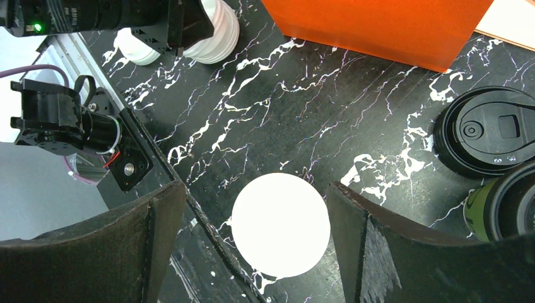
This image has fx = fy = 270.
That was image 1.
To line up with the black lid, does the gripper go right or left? Right.
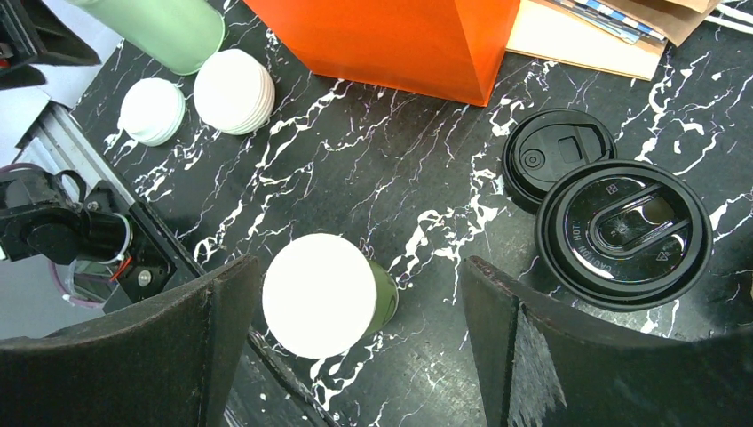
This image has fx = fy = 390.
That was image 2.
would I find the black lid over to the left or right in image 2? Right.
